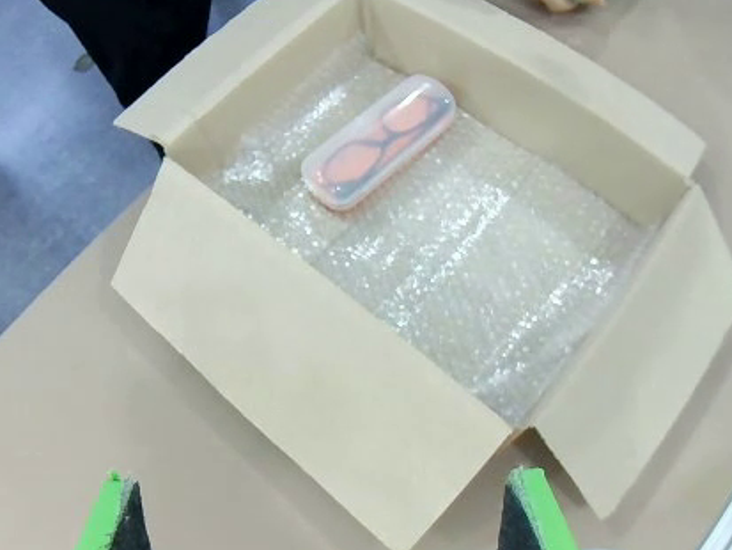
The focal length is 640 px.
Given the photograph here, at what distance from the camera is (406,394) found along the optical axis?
42.5 cm

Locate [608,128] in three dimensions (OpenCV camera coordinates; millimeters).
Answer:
(205, -123, 507)

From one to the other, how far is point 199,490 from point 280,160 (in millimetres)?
306

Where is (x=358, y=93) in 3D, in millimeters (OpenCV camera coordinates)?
(-5, -181, 625)

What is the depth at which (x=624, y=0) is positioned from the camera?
69.3 centimetres

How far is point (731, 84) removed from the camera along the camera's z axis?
2.099ft

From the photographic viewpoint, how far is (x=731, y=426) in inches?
19.24

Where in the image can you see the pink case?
(381, 142)

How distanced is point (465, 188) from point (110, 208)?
135.6cm

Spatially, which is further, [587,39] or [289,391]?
[587,39]

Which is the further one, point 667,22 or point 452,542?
point 667,22

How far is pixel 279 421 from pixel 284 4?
1.327 feet

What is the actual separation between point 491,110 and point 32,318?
18.78 inches

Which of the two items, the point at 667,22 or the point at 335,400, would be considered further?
the point at 667,22

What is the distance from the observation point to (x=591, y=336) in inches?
16.95

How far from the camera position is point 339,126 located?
0.61m

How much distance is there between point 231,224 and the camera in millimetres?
480

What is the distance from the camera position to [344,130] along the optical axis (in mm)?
593
